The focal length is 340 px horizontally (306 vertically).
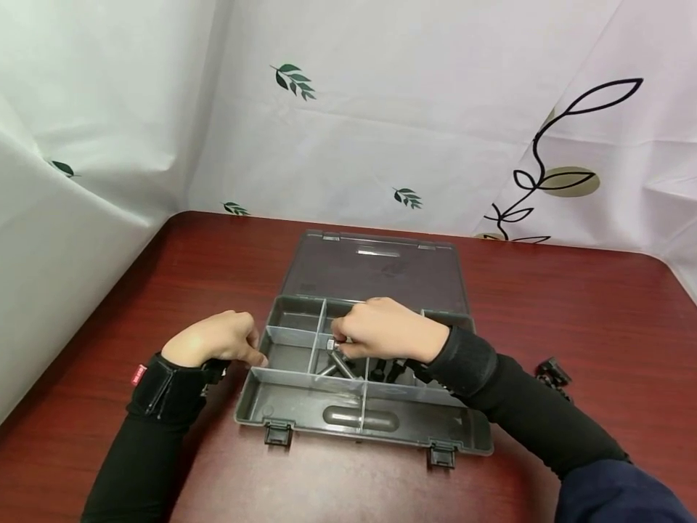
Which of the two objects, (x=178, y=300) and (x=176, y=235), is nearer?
(x=178, y=300)

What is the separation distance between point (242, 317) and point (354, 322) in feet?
0.47

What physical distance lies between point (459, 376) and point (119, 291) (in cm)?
54.5

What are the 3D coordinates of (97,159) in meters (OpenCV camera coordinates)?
(-0.329, -0.148, 0.445)

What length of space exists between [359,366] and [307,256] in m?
0.28

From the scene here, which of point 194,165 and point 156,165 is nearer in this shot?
point 156,165

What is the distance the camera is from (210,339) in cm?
35.5

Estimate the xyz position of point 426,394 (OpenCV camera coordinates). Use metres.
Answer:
(0.098, 0.185, 0.421)

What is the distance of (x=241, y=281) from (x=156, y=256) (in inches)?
6.77

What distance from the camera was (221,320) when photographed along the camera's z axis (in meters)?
0.38

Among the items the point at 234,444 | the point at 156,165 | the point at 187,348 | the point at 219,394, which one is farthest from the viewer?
the point at 156,165

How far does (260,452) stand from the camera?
0.40 meters

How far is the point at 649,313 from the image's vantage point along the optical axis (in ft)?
1.84

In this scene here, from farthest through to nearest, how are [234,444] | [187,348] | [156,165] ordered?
[156,165] → [234,444] → [187,348]

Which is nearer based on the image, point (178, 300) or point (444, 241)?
point (178, 300)

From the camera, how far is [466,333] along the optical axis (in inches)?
13.02

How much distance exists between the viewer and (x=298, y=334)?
488mm

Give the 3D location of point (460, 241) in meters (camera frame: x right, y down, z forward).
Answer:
(0.226, -0.044, 0.675)

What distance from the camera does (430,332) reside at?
1.101ft

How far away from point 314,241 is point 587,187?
47.5 cm

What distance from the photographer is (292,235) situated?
27.00 inches

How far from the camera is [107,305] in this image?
0.54 meters

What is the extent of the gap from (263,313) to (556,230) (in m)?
0.55
